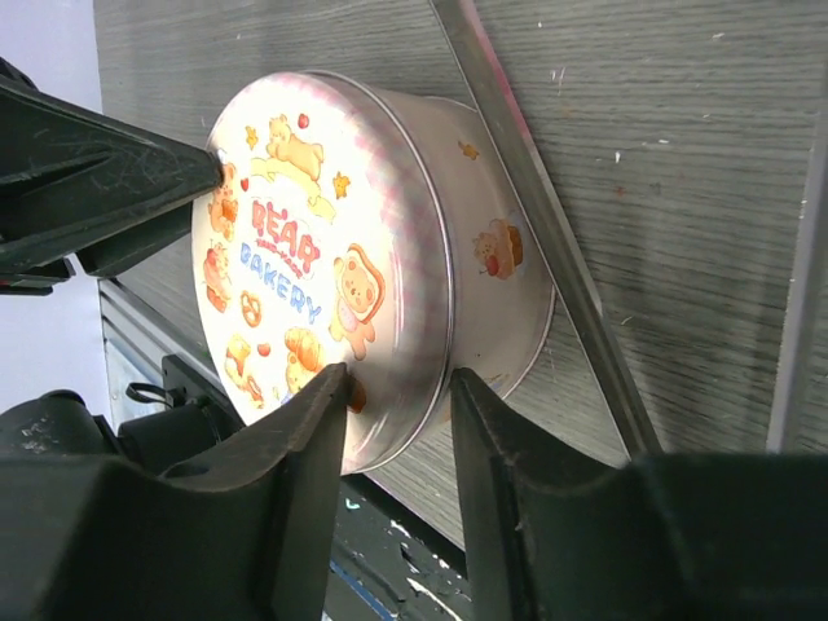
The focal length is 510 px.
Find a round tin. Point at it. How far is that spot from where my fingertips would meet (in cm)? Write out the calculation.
Where the fingertips would meet: at (399, 377), depth ≈ 14.9 cm
Round tin: at (364, 238), depth ≈ 13.4 cm
Forward = object depth - fingertip depth = 13.4 - 14.9 = -1.5 cm
Right of the fingertips ≈ -0.9 cm
Down from the fingertips ≈ -3.8 cm
Distance = sqrt(forward^2 + right^2 + down^2) = sqrt((-1.5)^2 + (-0.9)^2 + (-3.8)^2) = 4.2 cm
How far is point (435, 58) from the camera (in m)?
0.193
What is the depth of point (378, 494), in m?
0.267
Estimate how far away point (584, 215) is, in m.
0.162
